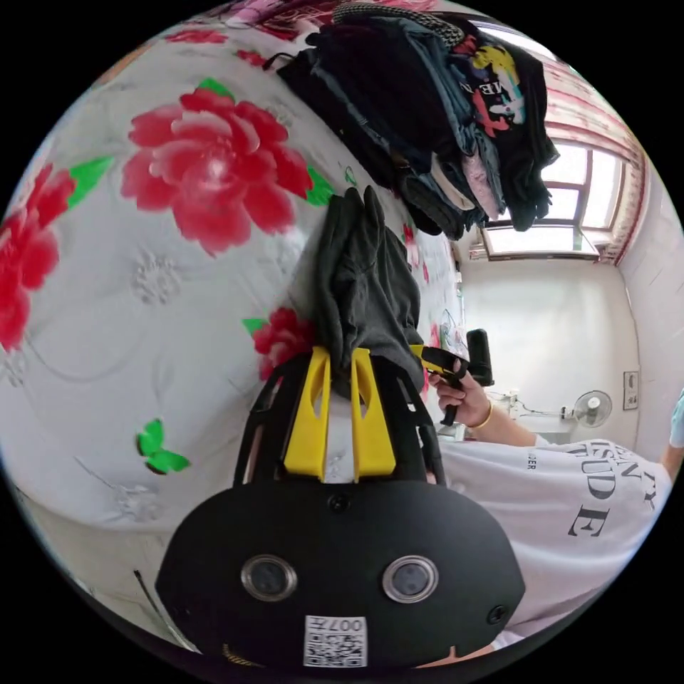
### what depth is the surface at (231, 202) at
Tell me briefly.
129 millimetres or so.

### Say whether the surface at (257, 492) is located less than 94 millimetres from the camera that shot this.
Yes

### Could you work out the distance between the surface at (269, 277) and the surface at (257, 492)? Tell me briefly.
It's about 167 millimetres.

